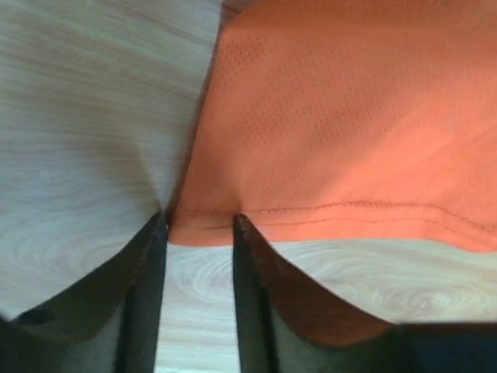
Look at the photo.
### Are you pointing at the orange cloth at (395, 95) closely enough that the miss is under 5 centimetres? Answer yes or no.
No

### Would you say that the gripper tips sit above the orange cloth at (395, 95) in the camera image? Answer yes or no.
No

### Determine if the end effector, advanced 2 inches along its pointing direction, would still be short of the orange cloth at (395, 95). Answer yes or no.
No

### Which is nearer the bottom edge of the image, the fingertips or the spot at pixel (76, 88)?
The fingertips

